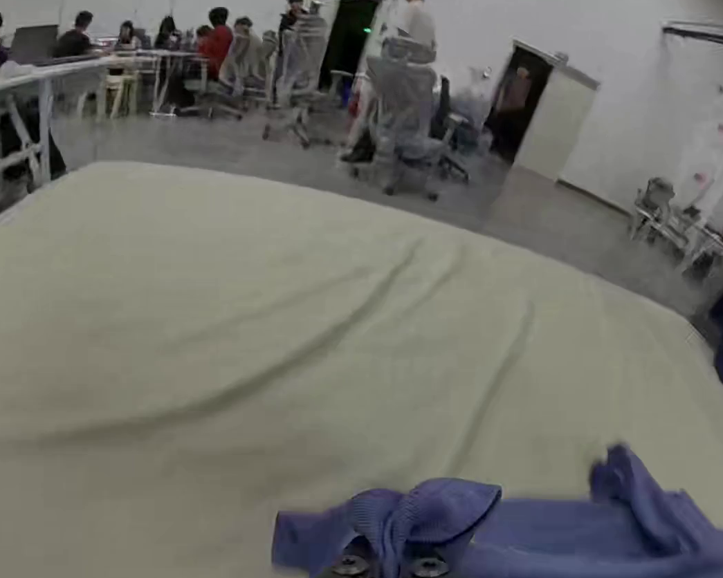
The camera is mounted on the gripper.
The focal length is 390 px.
The point at (647, 155) sits 599.5 cm from the camera.
In the depth comparison of the point at (335, 30) and the point at (223, 177), the closer one is the point at (223, 177).
Of the point at (589, 230) and the point at (697, 373), the one with the larger depth is the point at (589, 230).
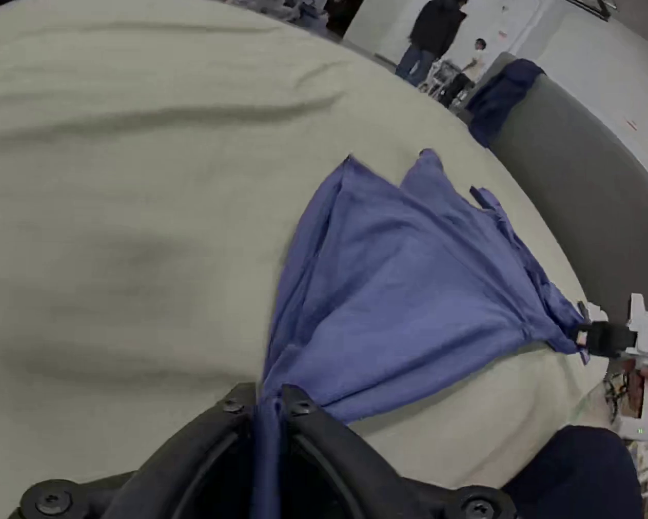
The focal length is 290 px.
The point at (315, 308) sits 16.2 cm from the camera.
In the depth comparison of the point at (295, 104) and the point at (189, 6), the closer one is the point at (295, 104).
Of the point at (280, 180) and the point at (344, 37), the one with the larger depth is the point at (344, 37).
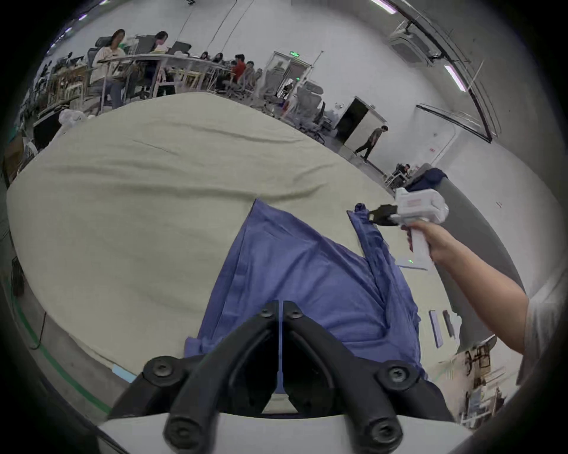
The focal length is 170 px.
The point at (367, 92) sits 463.0 cm from the camera.
In the depth comparison of the point at (261, 268) and the point at (177, 244), the closer one is the point at (177, 244).
Of the point at (229, 235) and the point at (378, 261), the one with the larger depth is the point at (378, 261).
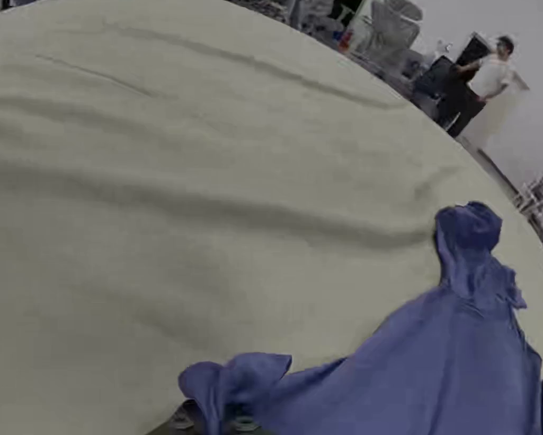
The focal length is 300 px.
The point at (467, 305) sits 26.6 cm from the camera.
In the depth comparison of the point at (309, 179) and the point at (428, 144), the closer one is the point at (309, 179).
Of the point at (147, 27) and the point at (68, 305), the one with the larger depth is the point at (147, 27).
